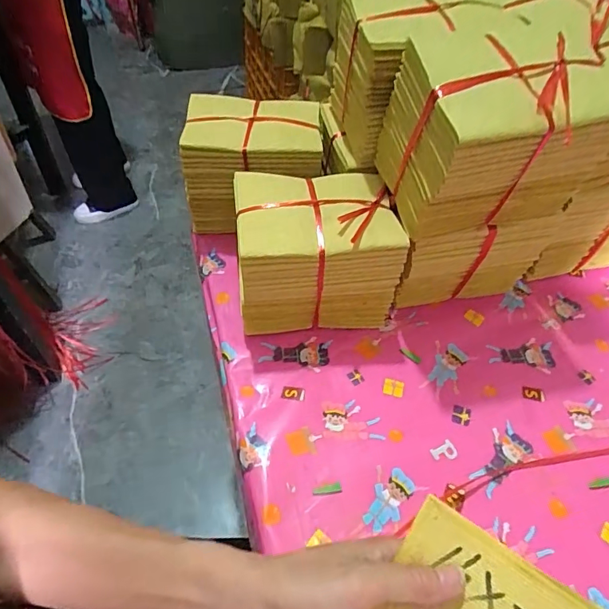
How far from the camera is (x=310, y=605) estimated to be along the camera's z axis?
8.90 inches

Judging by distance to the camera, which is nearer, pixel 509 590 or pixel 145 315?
pixel 509 590

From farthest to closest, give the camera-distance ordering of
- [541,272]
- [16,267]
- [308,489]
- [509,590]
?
[16,267] > [541,272] > [308,489] > [509,590]

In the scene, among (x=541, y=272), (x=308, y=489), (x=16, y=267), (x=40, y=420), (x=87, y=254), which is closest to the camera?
(x=308, y=489)

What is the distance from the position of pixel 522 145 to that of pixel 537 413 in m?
0.276

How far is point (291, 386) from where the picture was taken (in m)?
0.474

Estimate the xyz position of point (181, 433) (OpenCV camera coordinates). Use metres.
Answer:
(-0.323, 0.338, 1.197)

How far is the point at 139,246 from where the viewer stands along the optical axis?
1600 millimetres

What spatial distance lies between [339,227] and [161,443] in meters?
0.958

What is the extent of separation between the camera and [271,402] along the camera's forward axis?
46.2 cm

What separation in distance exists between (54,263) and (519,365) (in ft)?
5.061

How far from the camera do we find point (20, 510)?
28.6cm

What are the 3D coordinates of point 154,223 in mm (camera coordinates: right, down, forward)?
(-554, -299, 1686)

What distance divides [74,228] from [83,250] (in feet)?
0.371

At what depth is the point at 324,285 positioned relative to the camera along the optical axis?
0.457 m

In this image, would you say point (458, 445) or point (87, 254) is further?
point (87, 254)

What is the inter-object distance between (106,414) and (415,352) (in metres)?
1.010

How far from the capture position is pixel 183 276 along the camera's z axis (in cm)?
153.2

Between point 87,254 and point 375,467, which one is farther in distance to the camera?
point 87,254

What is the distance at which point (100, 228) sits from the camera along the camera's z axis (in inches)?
65.51

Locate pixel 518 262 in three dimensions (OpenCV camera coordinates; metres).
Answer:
(0.241, -0.048, 0.516)

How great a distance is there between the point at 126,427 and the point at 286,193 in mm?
951

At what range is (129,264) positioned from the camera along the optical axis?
1548 mm
